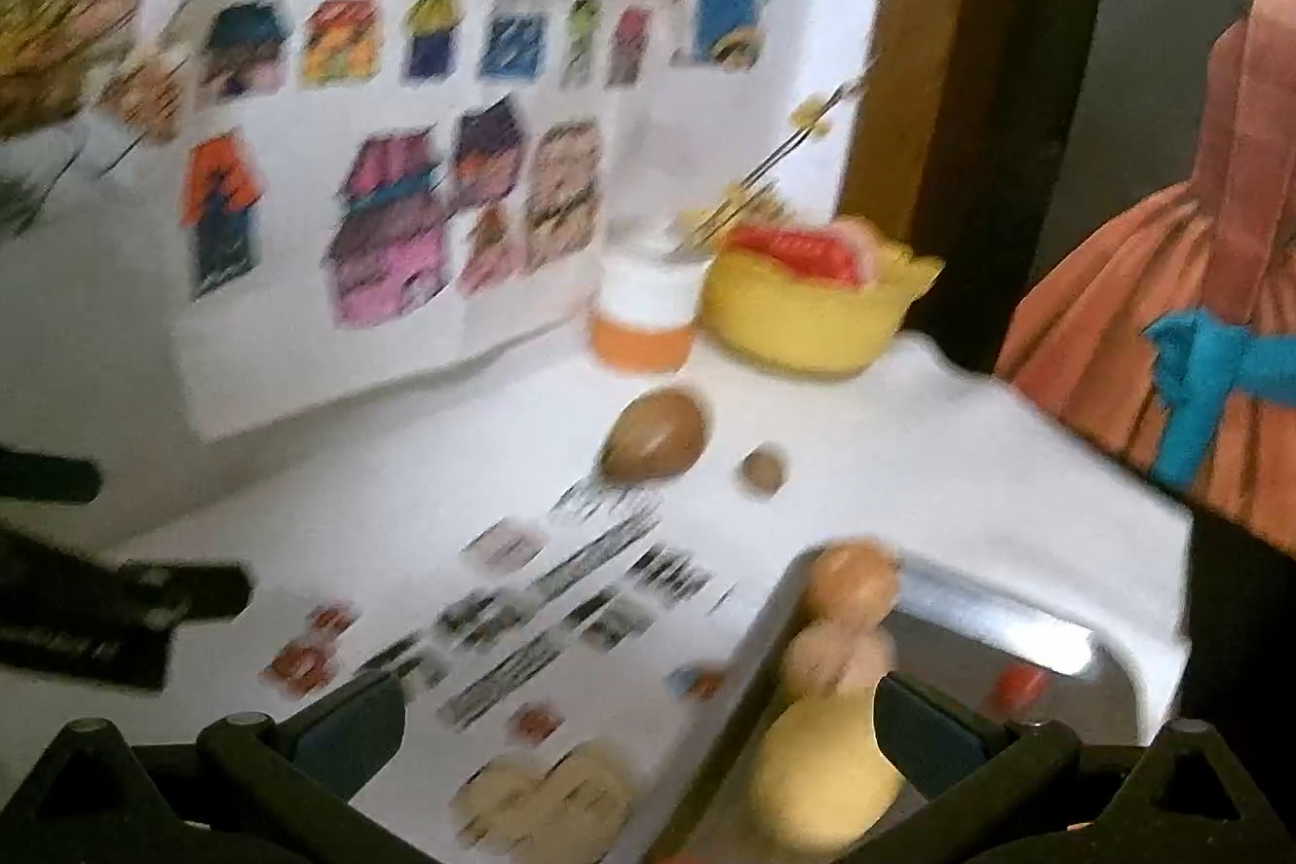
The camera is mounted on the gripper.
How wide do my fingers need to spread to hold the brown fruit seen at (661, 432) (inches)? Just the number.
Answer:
2.8
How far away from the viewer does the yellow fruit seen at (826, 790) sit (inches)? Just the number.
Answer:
9.2
